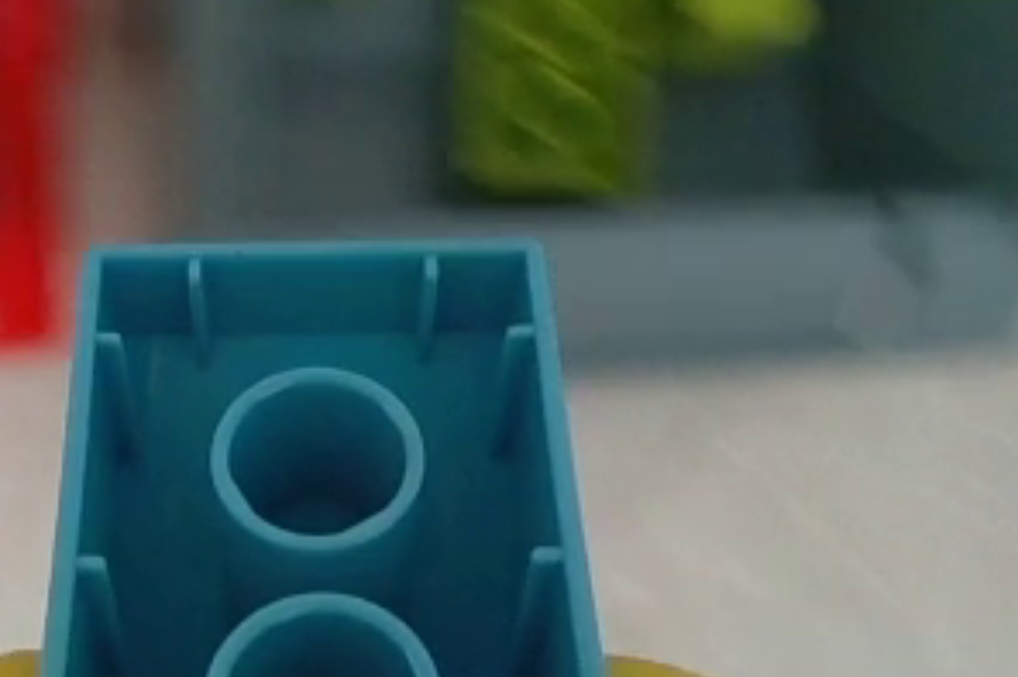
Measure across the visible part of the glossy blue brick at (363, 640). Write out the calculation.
Real span ≈ 3.2 cm
Edge pixels: (45, 644), (595, 638)
Span in the image = √((595 − 45)² + (644 − 638)²) = 550 px
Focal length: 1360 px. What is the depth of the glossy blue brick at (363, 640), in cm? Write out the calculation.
Depth = focal length × real span ÷ span in the image = 1360 × 3.2 ÷ 550 = 7.9 cm
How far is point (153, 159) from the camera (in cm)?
26.4
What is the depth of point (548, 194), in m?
0.26
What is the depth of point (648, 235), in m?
0.21
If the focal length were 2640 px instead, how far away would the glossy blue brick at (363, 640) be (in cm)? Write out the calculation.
Depth = focal length × real span ÷ span in the image = 2640 × 3.2 ÷ 550 = 15.4 cm
